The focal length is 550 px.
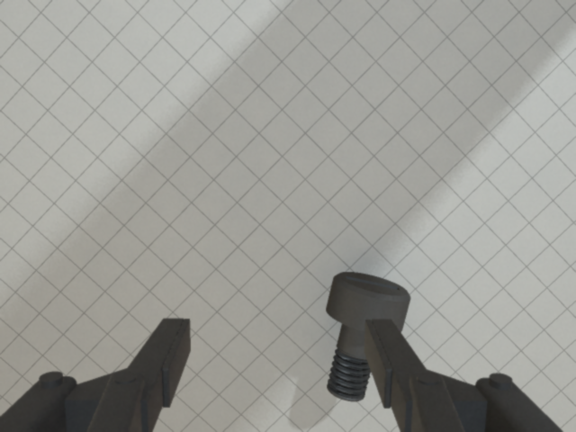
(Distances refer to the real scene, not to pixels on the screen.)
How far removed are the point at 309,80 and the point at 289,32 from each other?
1.9cm

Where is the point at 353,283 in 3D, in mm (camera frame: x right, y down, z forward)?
(24, 25, 203)

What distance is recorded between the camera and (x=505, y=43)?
0.699 feet

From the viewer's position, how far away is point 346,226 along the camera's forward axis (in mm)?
223

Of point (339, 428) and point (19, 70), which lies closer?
point (19, 70)

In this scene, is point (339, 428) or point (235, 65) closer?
point (235, 65)

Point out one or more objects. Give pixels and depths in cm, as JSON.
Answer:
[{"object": "bolt", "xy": [352, 310], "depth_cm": 19.9}]

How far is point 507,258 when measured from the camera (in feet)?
0.74

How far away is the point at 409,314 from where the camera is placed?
0.751 feet

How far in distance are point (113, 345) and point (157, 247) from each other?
0.05m

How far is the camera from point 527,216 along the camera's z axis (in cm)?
22.3

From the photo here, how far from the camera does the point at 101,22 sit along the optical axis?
8.25 inches

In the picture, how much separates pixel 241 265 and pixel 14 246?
0.301ft

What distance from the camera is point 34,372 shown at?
230 millimetres

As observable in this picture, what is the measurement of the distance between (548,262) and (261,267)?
11.8 cm

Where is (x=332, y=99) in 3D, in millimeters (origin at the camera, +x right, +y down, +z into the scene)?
(17, -46, 215)

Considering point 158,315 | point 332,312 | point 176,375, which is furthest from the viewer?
point 158,315

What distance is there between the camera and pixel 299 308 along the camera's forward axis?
22.8 centimetres
